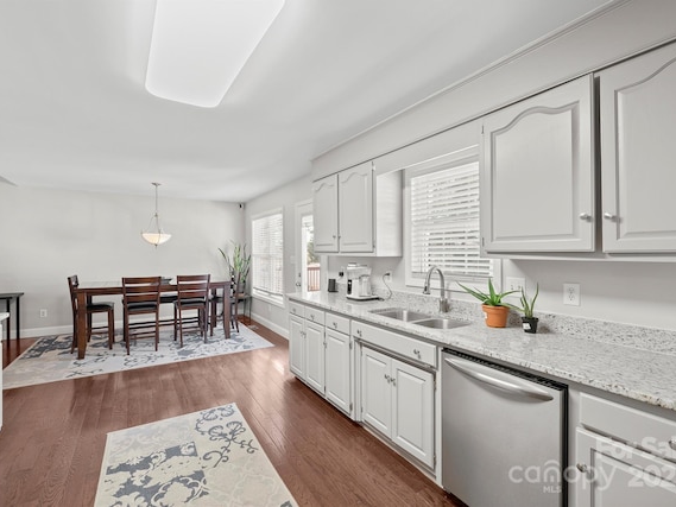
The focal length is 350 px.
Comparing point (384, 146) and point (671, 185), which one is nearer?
point (671, 185)

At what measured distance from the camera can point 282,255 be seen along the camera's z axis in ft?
18.4

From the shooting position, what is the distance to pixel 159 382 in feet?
11.7

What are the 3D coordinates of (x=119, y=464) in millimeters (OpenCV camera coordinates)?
(-1365, 1320, 2196)

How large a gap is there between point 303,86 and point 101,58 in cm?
114

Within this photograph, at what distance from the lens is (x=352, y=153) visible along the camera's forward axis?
326 cm

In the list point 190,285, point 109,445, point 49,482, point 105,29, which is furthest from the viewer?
point 190,285

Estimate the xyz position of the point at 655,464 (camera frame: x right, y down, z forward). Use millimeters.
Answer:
(1018, 678, 1125)

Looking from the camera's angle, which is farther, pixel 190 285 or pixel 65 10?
pixel 190 285

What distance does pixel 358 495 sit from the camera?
1910 millimetres

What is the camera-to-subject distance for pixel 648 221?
137 centimetres

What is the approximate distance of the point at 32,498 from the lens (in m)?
1.91

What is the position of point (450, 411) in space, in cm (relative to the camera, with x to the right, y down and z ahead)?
(59, 83, 184)

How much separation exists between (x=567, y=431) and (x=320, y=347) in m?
1.99

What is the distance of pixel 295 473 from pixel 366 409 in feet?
2.08

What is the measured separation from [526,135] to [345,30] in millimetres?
1055

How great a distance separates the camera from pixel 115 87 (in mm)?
2274

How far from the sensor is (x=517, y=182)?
1.84 metres

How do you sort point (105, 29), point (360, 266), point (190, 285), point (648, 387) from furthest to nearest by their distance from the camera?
1. point (190, 285)
2. point (360, 266)
3. point (105, 29)
4. point (648, 387)

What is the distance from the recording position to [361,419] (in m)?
2.55

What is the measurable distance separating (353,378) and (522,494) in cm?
132

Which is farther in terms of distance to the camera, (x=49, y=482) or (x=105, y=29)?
(x=49, y=482)

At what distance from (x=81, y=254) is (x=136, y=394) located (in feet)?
12.2
